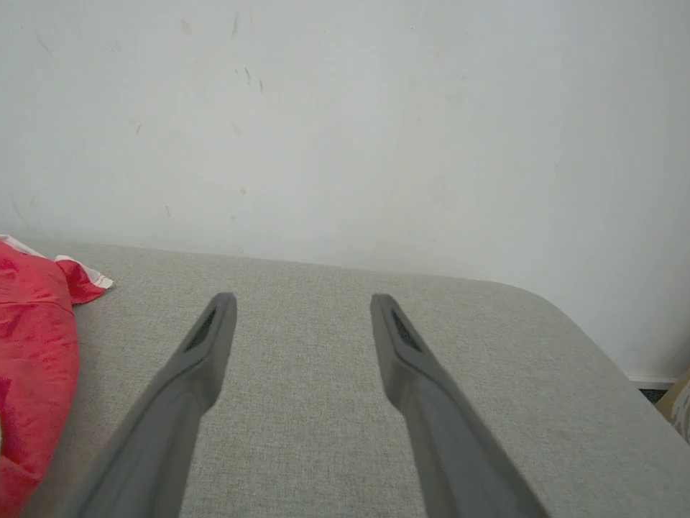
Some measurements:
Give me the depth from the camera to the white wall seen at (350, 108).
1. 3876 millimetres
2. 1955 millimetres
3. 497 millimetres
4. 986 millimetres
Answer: 3.
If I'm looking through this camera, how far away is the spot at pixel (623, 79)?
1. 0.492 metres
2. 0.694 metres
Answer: 1.
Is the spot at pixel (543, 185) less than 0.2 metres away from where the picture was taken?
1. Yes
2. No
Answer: 2.
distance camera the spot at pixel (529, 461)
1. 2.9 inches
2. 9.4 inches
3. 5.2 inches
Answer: 2.
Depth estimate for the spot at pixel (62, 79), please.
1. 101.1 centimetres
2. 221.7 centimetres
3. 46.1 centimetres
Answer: 3.
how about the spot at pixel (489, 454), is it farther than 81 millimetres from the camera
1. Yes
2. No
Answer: 2.
